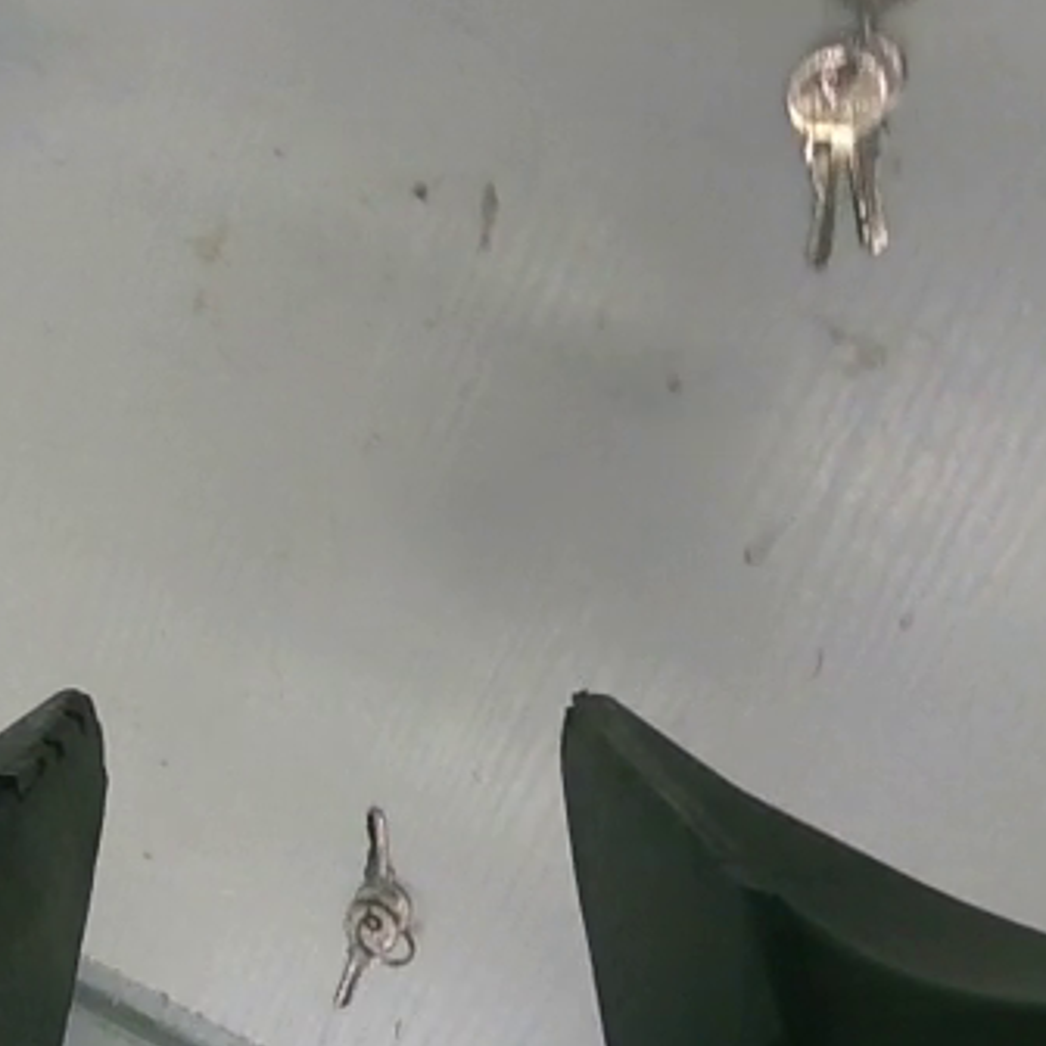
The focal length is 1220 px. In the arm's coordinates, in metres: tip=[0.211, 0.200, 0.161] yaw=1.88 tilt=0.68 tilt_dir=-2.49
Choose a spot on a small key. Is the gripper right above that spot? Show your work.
Small key: at (845, 91)
Going straight down, the gripper lands at: (505, 503)
Offset right in the image ~ 0.069 m
Offset up in the image ~ 0.090 m
Image right, in the arm's axes = (cos(yaw), sin(yaw)) = (cos(1.88), sin(1.88)) = (-0.304, 0.953)
Image up, in the arm's axes = (-sin(yaw), cos(yaw)) = (-0.953, -0.304)
Move = offset right * image right + offset up * image up = 0.069 * (-0.304, 0.953) + 0.090 * (-0.953, -0.304) = (-0.107, 0.038) m
Target = tip + move = (0.211, 0.200) + (-0.107, 0.038) = (0.104, 0.238) m
Length of the move = sqrt((-0.107)**2 + 0.038**2) = 0.114 m
Lined up (within 0.02 m)? 0.114 >= 0.02, so no
